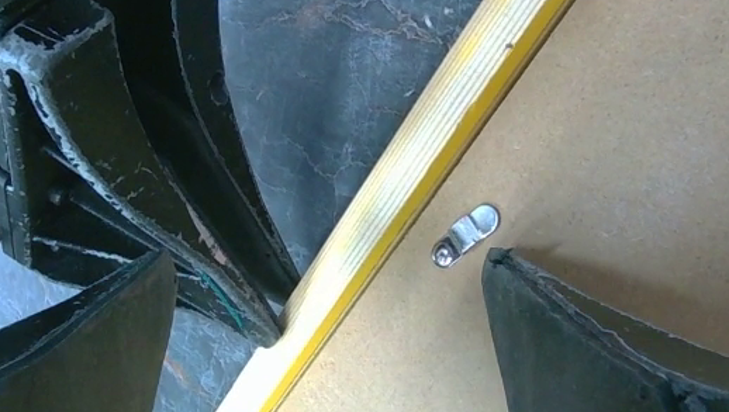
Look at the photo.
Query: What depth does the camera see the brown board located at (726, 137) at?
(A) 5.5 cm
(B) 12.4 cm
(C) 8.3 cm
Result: B
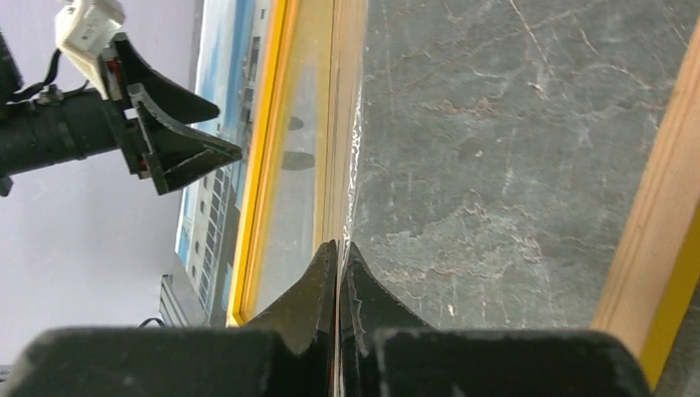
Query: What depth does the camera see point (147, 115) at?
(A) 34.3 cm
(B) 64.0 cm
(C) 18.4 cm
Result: A
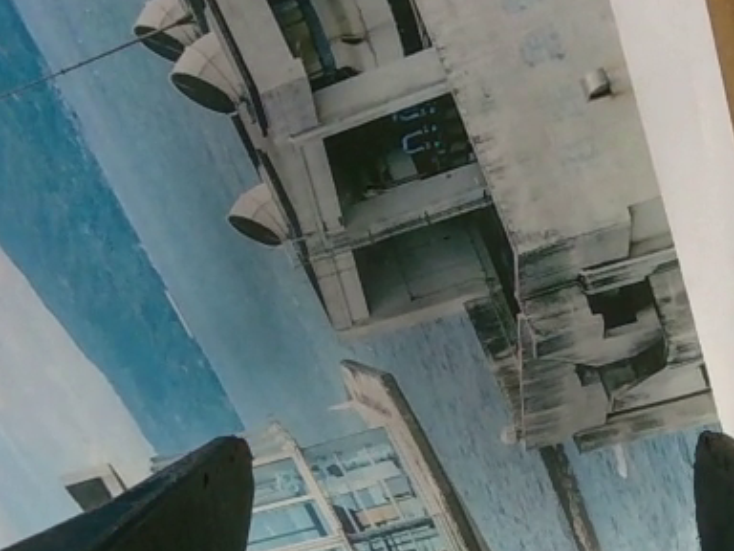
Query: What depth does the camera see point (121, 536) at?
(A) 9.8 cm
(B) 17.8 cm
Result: A
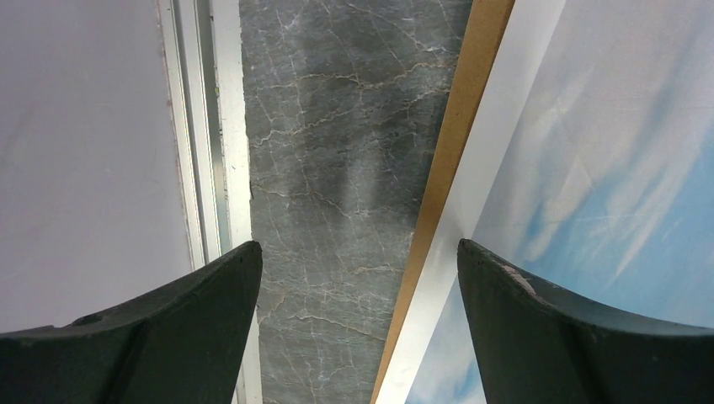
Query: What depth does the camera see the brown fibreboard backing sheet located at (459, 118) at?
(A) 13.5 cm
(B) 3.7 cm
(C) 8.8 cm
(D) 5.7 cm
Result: A
